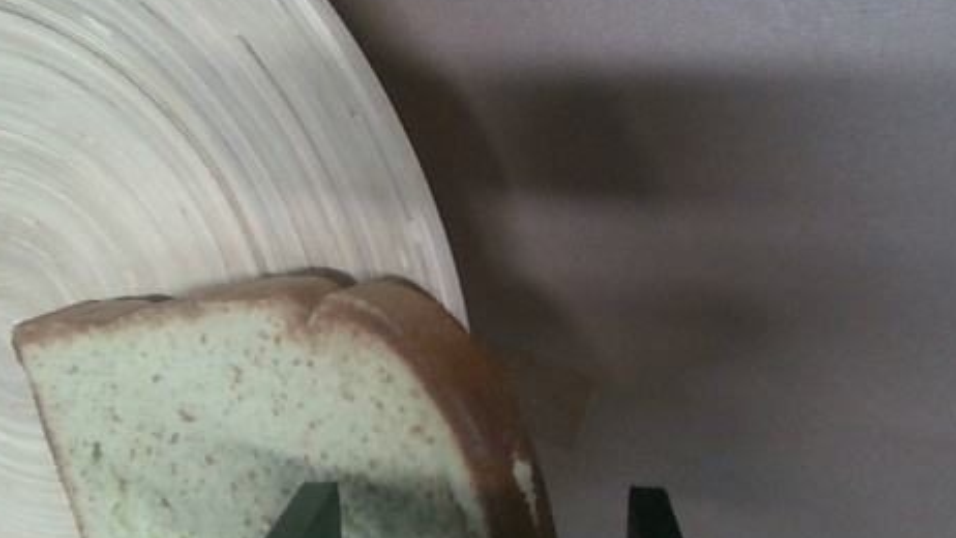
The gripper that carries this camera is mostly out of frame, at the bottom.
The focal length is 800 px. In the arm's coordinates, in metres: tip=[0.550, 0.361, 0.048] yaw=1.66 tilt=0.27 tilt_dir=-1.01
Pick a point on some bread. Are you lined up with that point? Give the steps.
Bread: at (189, 410)
Spot straight below the gripper: (488, 528)
Offset right in the picture ≈ -0.069 m
Offset up in the picture ≈ 0.018 m
Picture right, in the arm's axes = (cos(yaw), sin(yaw)) = (cos(1.66), sin(1.66)) = (-0.089, 0.996)
Picture up, in the arm's axes = (-sin(yaw), cos(yaw)) = (-0.996, -0.089)
Move = offset right × picture right + offset up × picture up = -0.069 × (-0.089, 0.996) + 0.018 × (-0.996, -0.089) = (-0.012, -0.070) m
Target = tip + move = (0.550, 0.361) + (-0.012, -0.070) = (0.538, 0.291) m
Distance to move = √((-0.012)² + (-0.070)²) = 0.071 m
Lined up (within 0.02 m)? 0.071 ≥ 0.02, so no
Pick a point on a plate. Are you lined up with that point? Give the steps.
Plate: at (129, 104)
Spot straight below the gripper: (488, 528)
Offset right in the picture ≈ -0.098 m
Offset up in the picture ≈ 0.083 m
Picture right, in the arm's axes = (cos(yaw), sin(yaw)) = (cos(1.66), sin(1.66)) = (-0.089, 0.996)
Picture up, in the arm's axes = (-sin(yaw), cos(yaw)) = (-0.996, -0.089)
Move = offset right × picture right + offset up × picture up = -0.098 × (-0.089, 0.996) + 0.083 × (-0.996, -0.089) = (-0.074, -0.105) m
Target = tip + move = (0.550, 0.361) + (-0.074, -0.105) = (0.476, 0.256) m
Distance to move = √((-0.074)² + (-0.105)²) = 0.128 m
Lined up (within 0.02 m)? 0.128 ≥ 0.02, so no
